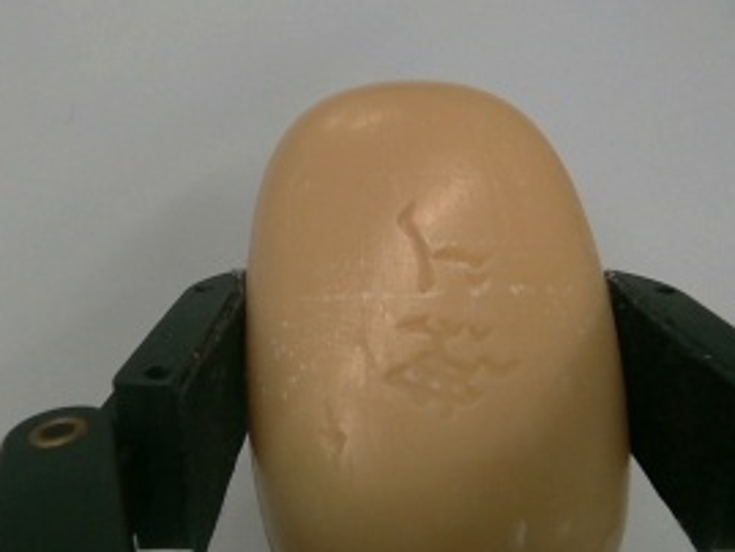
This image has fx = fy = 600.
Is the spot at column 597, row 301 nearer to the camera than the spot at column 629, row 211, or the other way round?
spot at column 597, row 301
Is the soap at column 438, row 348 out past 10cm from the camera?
nope
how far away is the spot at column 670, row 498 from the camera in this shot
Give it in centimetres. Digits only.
7.8
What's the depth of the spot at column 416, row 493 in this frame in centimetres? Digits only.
7.0
